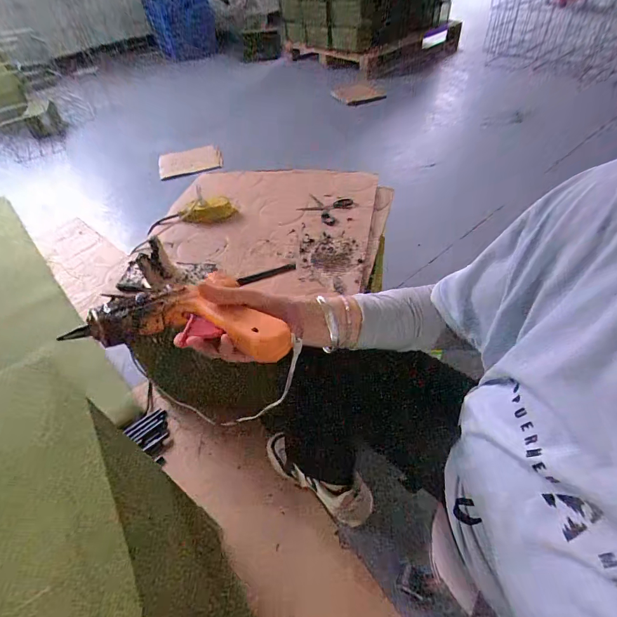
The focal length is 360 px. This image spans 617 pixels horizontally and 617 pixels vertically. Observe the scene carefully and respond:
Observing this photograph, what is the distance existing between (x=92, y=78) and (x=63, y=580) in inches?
100.93

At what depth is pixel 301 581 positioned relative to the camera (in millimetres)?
698

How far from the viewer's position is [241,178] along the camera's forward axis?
1063 millimetres

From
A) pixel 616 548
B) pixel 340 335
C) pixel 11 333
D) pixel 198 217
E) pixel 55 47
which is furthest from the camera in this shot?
pixel 55 47

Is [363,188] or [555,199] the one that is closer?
[555,199]

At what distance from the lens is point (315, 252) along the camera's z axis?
810mm

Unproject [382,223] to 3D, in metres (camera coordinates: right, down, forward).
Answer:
(0.176, -0.202, 0.862)

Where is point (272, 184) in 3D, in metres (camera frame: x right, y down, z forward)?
(-0.108, -0.368, 1.074)

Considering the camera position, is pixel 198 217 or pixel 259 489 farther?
pixel 198 217

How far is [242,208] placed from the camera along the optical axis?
0.980 metres

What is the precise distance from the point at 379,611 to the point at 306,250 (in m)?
0.710

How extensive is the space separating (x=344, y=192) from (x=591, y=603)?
880 mm

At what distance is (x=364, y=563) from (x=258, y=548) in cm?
21.2

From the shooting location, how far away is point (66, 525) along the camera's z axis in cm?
64.3

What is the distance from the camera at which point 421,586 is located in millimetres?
644

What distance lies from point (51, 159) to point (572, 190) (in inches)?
100.58

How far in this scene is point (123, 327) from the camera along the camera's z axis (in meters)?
0.362

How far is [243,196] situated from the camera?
978 mm

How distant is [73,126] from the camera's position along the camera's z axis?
88.47 inches

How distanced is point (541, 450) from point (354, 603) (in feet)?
1.974

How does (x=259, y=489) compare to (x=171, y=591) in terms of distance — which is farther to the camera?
(x=259, y=489)

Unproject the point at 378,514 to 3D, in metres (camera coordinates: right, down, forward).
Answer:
(0.135, 0.401, 0.704)

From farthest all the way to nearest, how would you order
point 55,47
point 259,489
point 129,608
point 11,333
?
point 55,47
point 11,333
point 259,489
point 129,608
